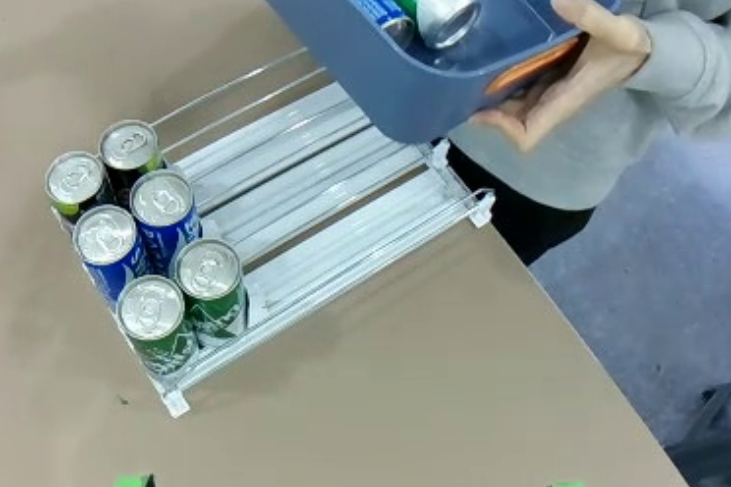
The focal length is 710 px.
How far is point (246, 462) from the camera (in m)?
0.623
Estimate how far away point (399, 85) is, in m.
0.417
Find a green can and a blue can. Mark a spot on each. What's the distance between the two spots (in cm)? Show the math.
Green can: at (445, 8), depth ≈ 44.2 cm
Blue can: at (105, 238), depth ≈ 53.4 cm
Difference across the image ≈ 29.4 cm
Depth difference = 53.4 - 44.2 = 9.2 cm
Total distance = √(difference across the image² + depth difference²) = √(29.4² + 9.2²) = 30.8 cm
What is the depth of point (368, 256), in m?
0.696
